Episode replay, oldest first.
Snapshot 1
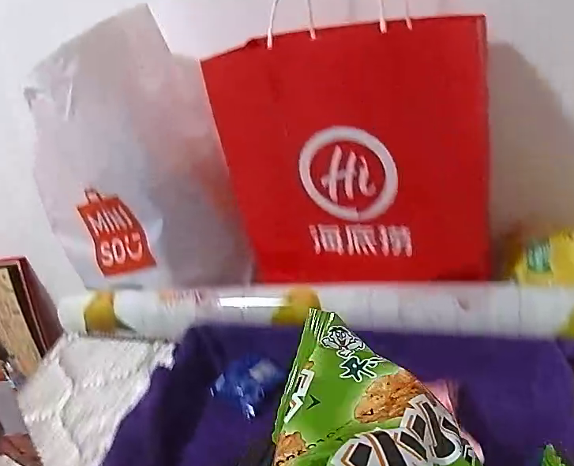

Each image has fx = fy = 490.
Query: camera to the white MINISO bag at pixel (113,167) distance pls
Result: Around 0.444 m.
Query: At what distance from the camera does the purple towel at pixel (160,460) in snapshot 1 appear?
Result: Around 0.349 m.
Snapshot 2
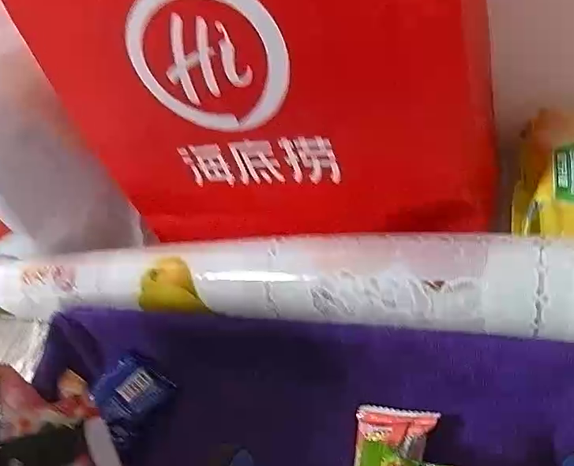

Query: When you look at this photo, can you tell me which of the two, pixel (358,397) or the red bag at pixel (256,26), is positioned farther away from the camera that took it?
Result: Pixel (358,397).
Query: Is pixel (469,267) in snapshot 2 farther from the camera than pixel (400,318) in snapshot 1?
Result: No.
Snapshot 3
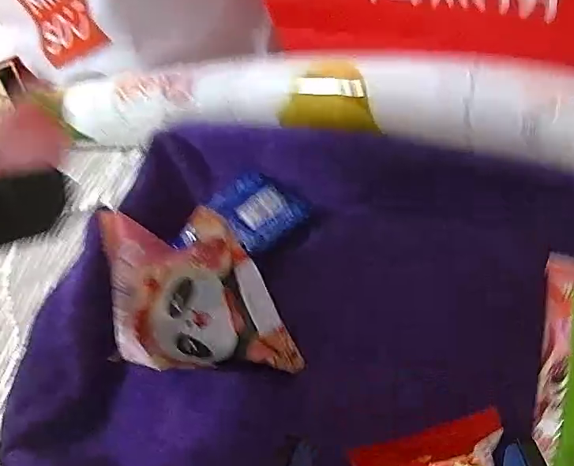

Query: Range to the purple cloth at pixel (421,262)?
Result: Around 0.207 m.
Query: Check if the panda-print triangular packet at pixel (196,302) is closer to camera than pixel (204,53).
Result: Yes.
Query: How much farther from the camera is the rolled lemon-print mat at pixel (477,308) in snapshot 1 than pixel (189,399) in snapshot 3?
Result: 0.149 m.
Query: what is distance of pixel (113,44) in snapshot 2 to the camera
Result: Around 0.219 m.
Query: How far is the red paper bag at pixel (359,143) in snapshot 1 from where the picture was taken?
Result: Around 0.382 m.
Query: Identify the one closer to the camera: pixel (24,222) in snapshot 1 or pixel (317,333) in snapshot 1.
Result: Pixel (317,333) in snapshot 1.
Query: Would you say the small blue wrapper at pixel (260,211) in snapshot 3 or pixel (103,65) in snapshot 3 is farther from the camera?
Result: Pixel (103,65) in snapshot 3.
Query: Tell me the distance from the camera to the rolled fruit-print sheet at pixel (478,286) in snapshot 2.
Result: Around 0.189 m.
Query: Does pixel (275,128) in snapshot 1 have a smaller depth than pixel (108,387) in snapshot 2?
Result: No.
